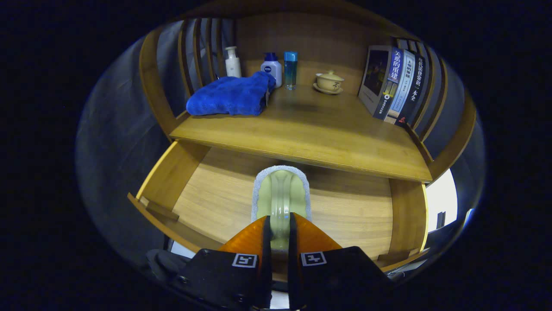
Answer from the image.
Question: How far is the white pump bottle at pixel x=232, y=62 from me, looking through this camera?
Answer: About 0.305m.

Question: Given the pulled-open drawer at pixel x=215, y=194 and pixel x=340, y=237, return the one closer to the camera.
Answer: Pixel x=340, y=237.

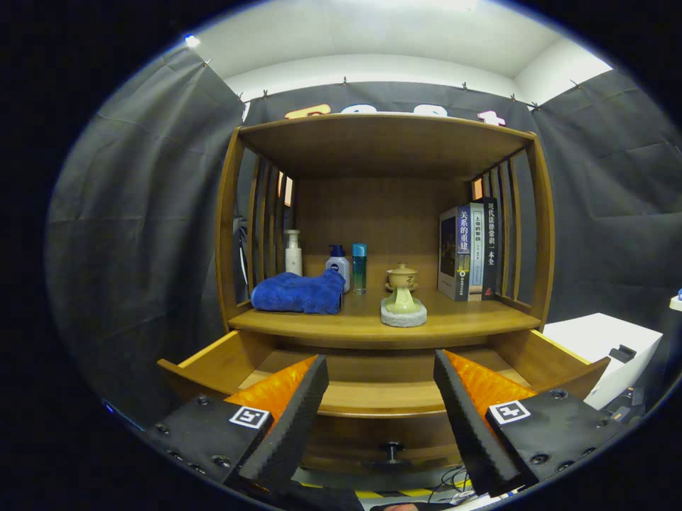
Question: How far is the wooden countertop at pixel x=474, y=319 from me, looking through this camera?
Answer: About 0.343m.

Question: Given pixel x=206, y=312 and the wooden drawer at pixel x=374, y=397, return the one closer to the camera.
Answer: The wooden drawer at pixel x=374, y=397.

